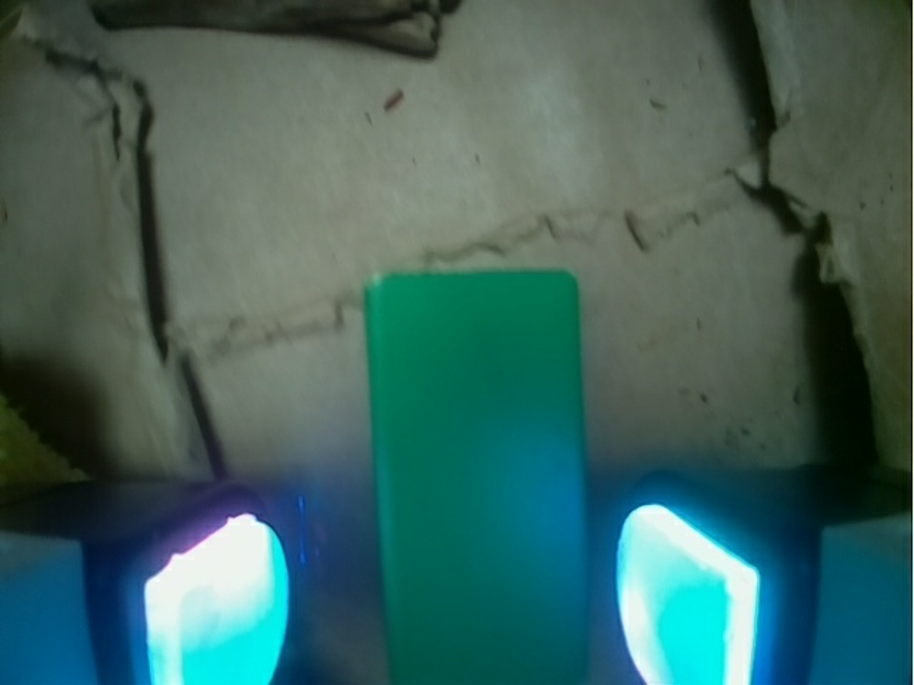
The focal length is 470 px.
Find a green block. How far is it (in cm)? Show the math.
Position in the image: (474, 353)
Endpoints: (375, 483), (585, 474)
Span in the image = √((585 - 375)² + (483 - 474)²) = 210 px
Actual span ≈ 2.9 cm
Distance from the camera = focal length × actual span / span in the image = 470 × 2.9 / 210 = 6.5 cm
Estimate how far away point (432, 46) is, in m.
0.069
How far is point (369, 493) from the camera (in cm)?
7.6
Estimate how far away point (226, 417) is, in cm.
7.3
